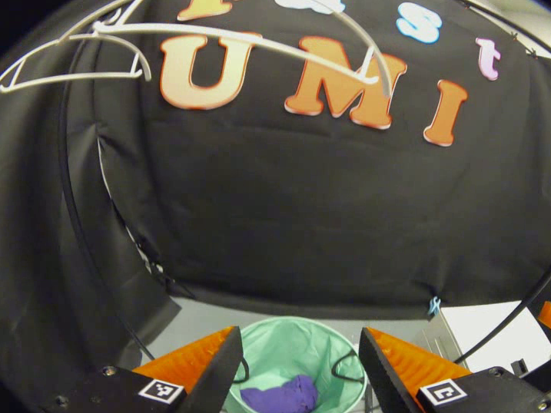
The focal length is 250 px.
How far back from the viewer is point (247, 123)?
2.486 ft

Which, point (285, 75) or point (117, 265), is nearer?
point (285, 75)

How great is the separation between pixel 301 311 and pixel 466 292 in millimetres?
1062

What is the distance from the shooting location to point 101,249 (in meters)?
0.794

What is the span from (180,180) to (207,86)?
400 mm

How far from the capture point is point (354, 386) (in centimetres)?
51.7

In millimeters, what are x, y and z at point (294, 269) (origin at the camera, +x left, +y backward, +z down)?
(-81, -1043, 312)

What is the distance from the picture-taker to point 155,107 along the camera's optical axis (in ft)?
2.422

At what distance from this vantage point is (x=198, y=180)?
869 millimetres

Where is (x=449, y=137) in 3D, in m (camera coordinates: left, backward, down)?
(-0.656, -0.739, -0.327)

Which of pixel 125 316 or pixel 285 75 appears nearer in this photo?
pixel 285 75

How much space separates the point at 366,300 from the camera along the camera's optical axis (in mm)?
1157

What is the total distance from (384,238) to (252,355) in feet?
2.439

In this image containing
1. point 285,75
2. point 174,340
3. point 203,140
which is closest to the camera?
point 285,75

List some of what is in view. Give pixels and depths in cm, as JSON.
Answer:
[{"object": "mint-green fabric laundry hamper", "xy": [295, 339], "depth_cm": 72.0}]

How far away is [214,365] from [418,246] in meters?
1.119

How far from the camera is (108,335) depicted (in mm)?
725

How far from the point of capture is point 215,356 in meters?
0.104
